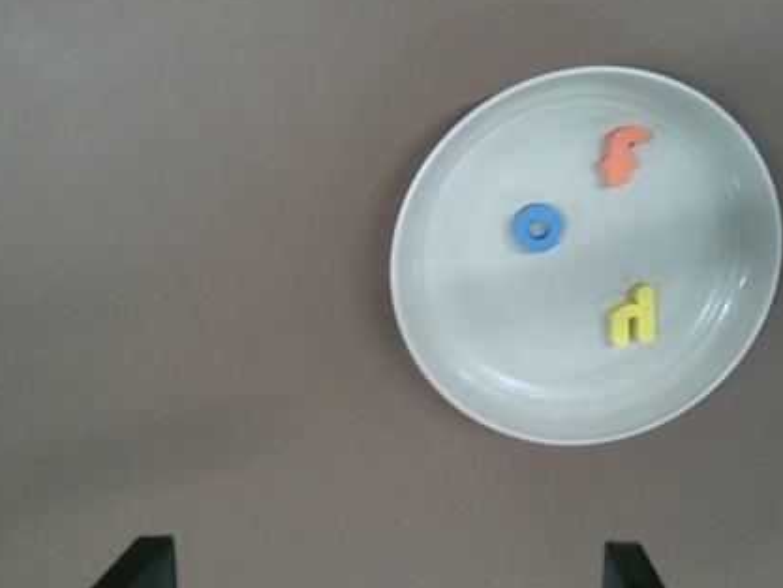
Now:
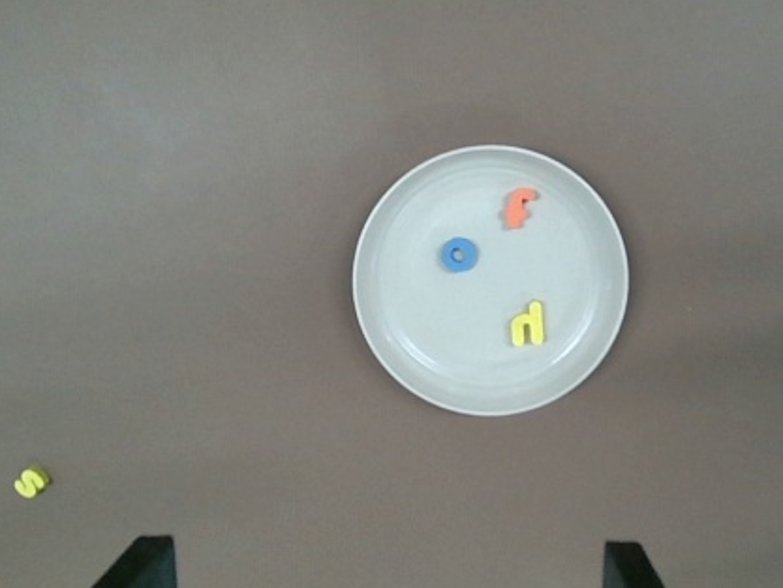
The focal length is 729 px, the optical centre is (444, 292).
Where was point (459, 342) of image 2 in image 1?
[538, 347]
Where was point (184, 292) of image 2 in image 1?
[137, 304]
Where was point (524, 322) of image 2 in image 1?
[630, 314]
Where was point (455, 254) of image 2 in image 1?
[532, 228]
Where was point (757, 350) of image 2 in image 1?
out of view
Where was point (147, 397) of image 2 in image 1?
[100, 450]
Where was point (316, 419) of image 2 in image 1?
[342, 460]
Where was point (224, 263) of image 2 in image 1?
[191, 261]
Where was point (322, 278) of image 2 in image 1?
[338, 273]
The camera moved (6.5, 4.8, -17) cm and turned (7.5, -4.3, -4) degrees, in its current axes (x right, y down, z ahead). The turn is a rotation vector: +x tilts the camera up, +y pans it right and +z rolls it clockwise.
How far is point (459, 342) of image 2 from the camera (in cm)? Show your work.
In image 1: (538, 347)
Lens distortion: small
Corrected for the turn = (538, 347) rotated by (-7.5, 4.3, 4) degrees = (589, 454)
Parallax in x = 589 - 459 = 130 px
Pixels from centre = 589 - 444 = 145 px
Depth = (focal length · move right - pixels from centre · move ahead) / parallax = (729 · 6.5 - 145 · (-17)) / 130 = (4738.5 - (-2465)) / 130 = 7203.5 / 130 = 55.4 cm
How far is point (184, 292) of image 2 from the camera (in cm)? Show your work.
In image 1: (137, 304)
Lens distortion: small
Corrected for the turn = (137, 304) rotated by (-7.5, 4.3, 4) degrees = (194, 379)
Parallax in y = 379 - 292 = 87 px
Pixels from centre = 379 - 292 = 87 px
Depth = (focal length · move down - pixels from centre · move ahead) / parallax = (729 · 4.8 - 87 · (-17)) / 87 = (3499.2 - (-1479)) / 87 = 4978.2 / 87 = 57.2 cm
